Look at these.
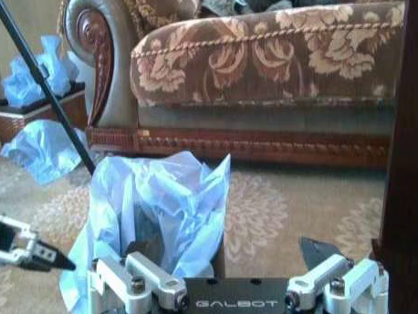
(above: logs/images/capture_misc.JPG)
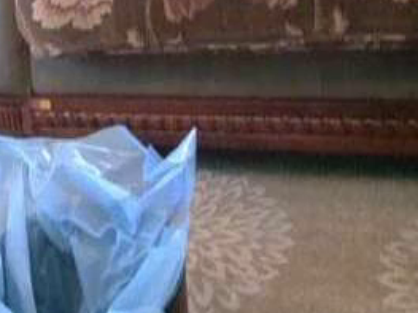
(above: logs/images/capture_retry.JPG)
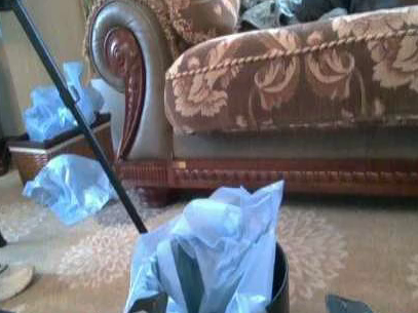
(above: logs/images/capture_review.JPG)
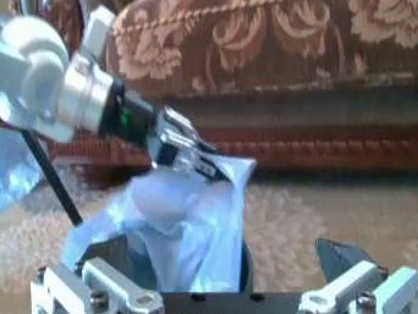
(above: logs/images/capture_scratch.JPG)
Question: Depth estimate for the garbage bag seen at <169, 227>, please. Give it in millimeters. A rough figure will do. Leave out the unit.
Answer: 538

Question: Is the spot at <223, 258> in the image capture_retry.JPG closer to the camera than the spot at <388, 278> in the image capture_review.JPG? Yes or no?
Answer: No

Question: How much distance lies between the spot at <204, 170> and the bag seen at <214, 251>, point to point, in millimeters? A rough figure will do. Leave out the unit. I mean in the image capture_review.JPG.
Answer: 689

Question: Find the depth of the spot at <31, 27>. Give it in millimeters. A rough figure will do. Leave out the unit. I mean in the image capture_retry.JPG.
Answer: 1081

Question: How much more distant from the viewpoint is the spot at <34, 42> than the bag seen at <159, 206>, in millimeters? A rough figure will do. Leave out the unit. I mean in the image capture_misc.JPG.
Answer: 2072

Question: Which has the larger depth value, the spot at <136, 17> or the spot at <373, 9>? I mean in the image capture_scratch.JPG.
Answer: spot at <136, 17>

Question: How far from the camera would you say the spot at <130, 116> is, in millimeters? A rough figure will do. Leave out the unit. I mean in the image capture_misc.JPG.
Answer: 1259

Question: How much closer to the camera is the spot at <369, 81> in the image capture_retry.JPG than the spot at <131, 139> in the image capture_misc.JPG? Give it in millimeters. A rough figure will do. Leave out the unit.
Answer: 236

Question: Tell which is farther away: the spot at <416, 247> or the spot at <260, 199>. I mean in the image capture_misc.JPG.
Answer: spot at <260, 199>

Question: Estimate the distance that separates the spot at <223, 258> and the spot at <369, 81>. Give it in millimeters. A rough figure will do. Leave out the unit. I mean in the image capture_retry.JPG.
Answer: 389

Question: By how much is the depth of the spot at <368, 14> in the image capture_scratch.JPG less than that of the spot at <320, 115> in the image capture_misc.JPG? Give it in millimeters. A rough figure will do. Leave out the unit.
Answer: 134

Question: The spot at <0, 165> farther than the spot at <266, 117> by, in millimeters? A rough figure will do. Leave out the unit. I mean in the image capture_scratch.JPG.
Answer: 375

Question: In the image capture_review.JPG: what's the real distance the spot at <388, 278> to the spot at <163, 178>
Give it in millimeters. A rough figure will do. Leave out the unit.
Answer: 816

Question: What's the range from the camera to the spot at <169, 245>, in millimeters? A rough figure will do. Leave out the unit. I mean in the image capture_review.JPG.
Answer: 538

